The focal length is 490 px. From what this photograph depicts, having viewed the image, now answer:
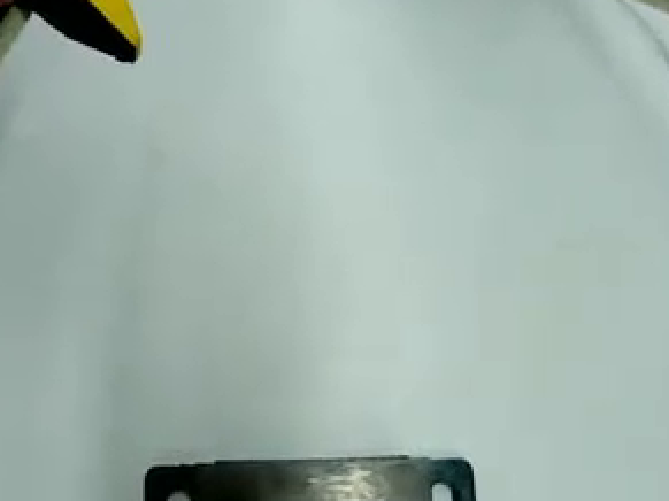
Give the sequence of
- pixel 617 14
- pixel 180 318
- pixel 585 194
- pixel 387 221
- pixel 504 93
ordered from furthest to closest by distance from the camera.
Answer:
pixel 617 14 > pixel 504 93 > pixel 585 194 > pixel 387 221 > pixel 180 318

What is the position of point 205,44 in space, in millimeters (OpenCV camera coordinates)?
(-90, -151, 324)

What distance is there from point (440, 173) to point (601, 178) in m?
0.119

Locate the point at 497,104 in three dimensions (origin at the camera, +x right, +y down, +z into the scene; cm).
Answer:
(11.2, -10.3, 31.5)

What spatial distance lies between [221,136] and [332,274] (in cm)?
11.0

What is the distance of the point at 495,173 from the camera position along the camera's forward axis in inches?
11.01

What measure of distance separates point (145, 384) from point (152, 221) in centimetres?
8.7

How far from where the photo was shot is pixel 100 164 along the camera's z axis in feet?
0.853

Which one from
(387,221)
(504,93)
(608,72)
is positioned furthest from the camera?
(608,72)

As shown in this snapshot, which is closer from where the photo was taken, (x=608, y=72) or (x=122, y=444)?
(x=122, y=444)

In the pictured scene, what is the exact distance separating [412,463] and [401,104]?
223 millimetres

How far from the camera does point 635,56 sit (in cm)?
39.4

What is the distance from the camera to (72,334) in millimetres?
205

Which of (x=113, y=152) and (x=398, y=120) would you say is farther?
(x=398, y=120)

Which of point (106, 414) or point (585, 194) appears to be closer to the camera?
point (106, 414)

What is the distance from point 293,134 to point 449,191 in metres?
0.095

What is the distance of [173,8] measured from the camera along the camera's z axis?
353 mm

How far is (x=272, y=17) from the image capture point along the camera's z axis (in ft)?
1.142

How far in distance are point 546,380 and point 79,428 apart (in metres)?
0.218

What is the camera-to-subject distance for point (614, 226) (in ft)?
0.889

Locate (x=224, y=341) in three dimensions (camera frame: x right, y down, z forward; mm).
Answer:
(-49, 40, 211)

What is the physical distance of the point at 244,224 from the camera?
245 millimetres

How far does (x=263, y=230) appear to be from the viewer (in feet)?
0.797
